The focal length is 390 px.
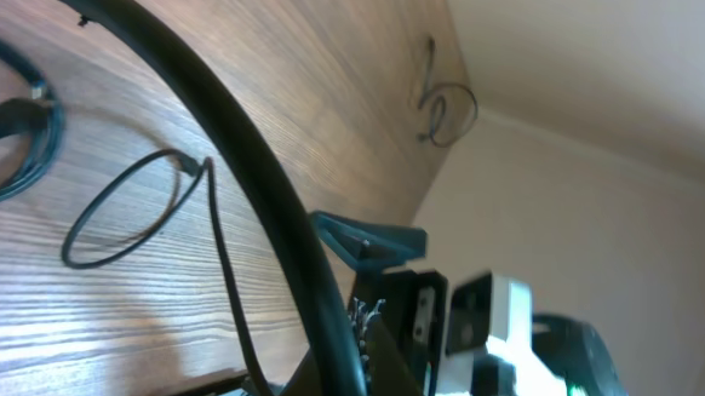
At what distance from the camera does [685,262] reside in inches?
31.07

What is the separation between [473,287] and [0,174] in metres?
0.323

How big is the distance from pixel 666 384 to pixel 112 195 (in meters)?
0.996

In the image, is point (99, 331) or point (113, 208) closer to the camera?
point (113, 208)

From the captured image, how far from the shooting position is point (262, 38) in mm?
400

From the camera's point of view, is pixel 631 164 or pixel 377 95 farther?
pixel 631 164

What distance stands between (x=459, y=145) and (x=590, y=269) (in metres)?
0.418

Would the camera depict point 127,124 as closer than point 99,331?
Yes

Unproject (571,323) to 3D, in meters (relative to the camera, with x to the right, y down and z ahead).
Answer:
(0.141, 0.081, 0.250)

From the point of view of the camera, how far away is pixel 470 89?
95.4 cm

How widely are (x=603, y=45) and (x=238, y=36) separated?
544 millimetres

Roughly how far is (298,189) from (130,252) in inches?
9.28

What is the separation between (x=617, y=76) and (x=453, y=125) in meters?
0.383

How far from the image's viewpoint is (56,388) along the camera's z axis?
383mm

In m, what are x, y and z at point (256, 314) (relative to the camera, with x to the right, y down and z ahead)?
(-0.149, 0.180, 0.614)

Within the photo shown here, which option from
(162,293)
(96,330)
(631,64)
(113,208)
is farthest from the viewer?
(631,64)

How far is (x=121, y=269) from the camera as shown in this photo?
38.5 centimetres

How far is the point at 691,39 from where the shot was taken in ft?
1.632

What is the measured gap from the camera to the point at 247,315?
0.596 m

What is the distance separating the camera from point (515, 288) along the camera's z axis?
0.649ft

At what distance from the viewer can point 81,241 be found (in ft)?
1.116

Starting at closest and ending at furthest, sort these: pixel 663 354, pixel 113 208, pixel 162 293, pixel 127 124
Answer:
pixel 127 124 → pixel 113 208 → pixel 162 293 → pixel 663 354

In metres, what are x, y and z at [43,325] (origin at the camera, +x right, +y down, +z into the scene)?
(-0.269, 0.111, 0.344)
